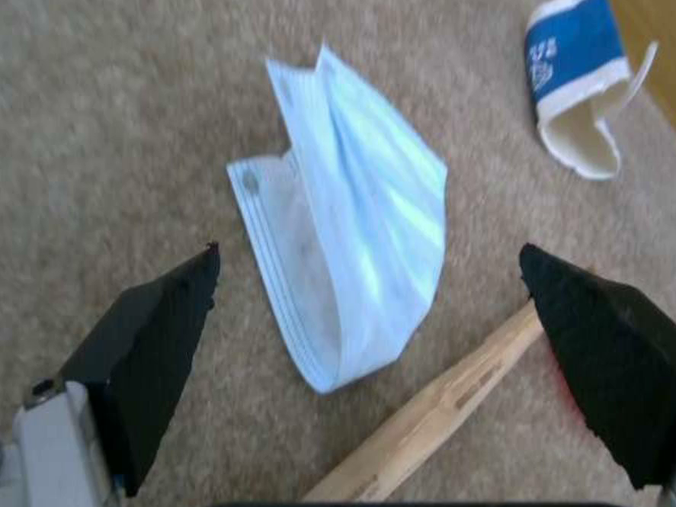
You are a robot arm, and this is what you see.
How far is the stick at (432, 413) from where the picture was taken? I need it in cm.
15
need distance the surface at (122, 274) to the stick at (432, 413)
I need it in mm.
128
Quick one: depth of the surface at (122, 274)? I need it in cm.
14
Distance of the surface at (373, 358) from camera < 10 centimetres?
No.
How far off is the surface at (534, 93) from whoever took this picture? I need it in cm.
30
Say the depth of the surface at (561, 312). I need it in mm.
103
